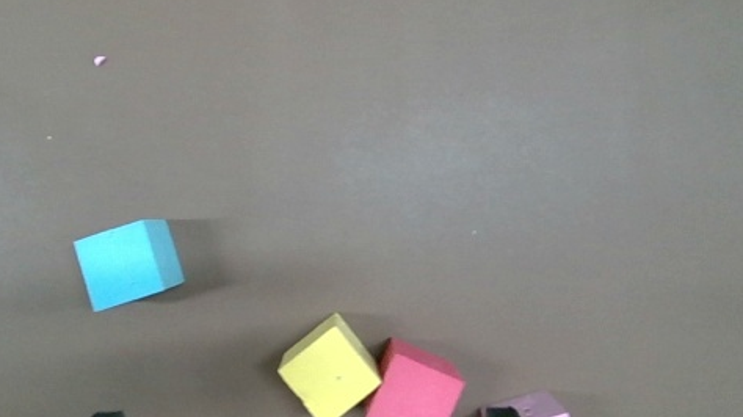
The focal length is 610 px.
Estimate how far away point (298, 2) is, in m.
0.543
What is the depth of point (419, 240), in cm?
53.8
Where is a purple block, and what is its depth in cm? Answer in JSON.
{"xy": [544, 416], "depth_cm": 47.9}
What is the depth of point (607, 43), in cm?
54.0
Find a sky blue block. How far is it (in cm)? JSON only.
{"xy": [130, 262], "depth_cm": 47.9}
